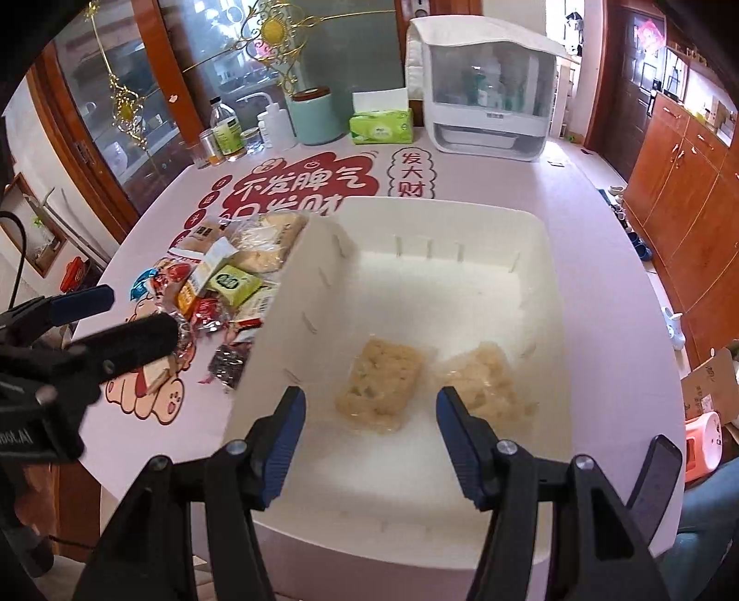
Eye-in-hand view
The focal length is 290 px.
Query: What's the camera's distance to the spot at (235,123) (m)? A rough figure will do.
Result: 0.55 m
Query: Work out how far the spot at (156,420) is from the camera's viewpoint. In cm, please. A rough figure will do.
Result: 27 cm
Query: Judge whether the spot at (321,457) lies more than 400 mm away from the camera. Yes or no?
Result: no
